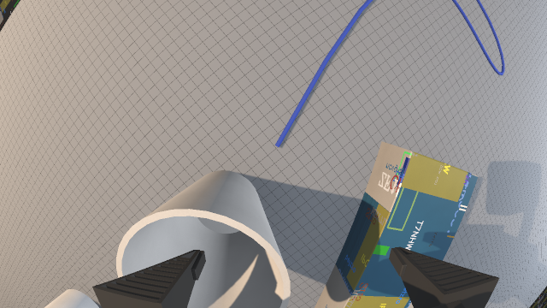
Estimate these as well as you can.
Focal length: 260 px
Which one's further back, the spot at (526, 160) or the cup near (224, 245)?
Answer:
My answer is the spot at (526, 160).
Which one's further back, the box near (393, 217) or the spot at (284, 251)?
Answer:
My answer is the spot at (284, 251).
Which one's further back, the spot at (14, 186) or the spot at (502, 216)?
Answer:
My answer is the spot at (502, 216).
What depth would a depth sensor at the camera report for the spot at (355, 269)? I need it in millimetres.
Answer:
185 millimetres.
